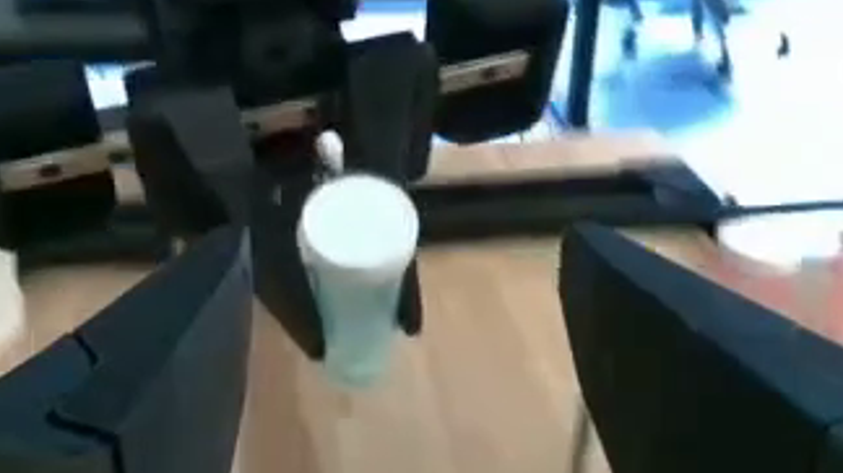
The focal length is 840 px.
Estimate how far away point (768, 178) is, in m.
2.593
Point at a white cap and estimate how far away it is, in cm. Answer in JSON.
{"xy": [360, 224], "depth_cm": 18.6}
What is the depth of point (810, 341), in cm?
7.2
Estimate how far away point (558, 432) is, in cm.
48.8
